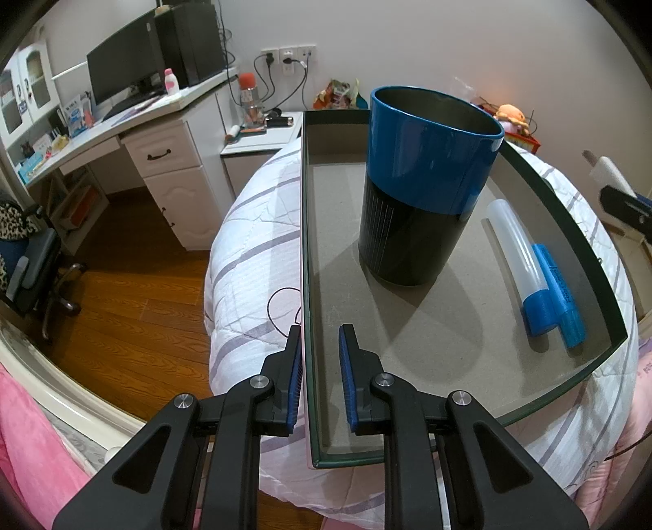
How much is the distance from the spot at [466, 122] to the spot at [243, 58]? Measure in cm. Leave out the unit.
120.4

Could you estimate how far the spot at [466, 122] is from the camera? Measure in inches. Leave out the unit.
4.0

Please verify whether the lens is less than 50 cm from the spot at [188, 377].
Nope

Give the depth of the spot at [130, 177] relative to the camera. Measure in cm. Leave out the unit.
139.4

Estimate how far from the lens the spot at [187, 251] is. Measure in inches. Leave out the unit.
44.7

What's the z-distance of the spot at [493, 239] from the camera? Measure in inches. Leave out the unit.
7.2

